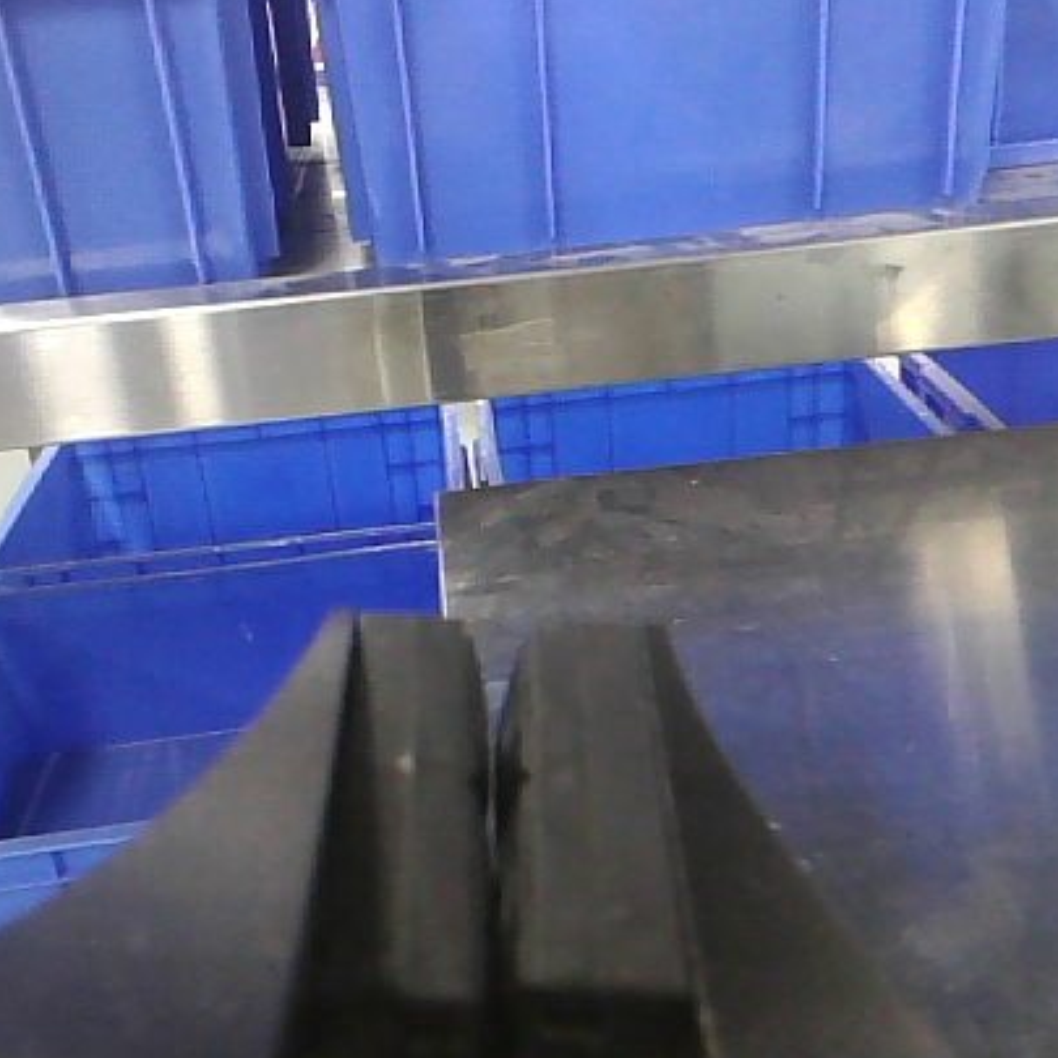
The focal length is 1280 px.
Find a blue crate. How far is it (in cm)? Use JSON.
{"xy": [573, 64], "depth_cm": 62.2}
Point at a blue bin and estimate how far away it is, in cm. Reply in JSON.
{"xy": [22, 121], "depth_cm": 60.6}
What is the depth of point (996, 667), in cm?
45.8
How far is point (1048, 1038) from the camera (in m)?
0.320
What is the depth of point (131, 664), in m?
1.169
